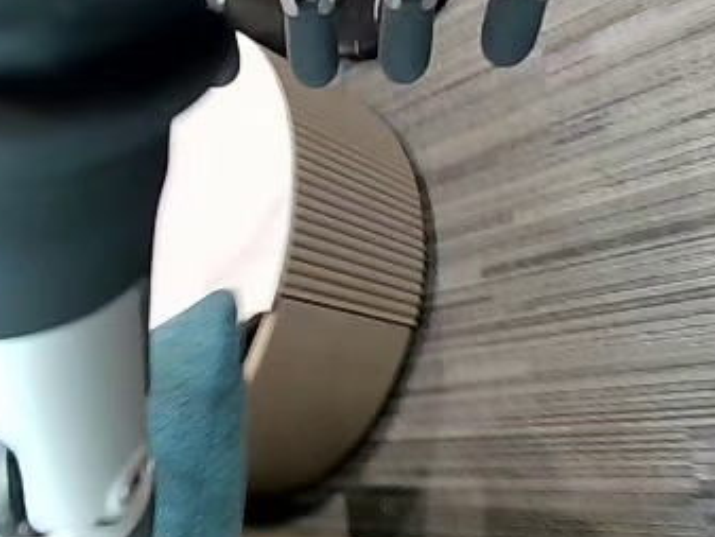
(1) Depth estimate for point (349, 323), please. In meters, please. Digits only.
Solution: 0.727
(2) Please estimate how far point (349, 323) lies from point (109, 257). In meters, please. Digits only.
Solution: 0.674
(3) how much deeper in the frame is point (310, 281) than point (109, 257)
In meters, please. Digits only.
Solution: 0.641
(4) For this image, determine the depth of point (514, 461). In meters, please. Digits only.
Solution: 0.687
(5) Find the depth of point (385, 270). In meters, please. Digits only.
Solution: 0.779
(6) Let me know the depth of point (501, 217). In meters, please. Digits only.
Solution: 0.729
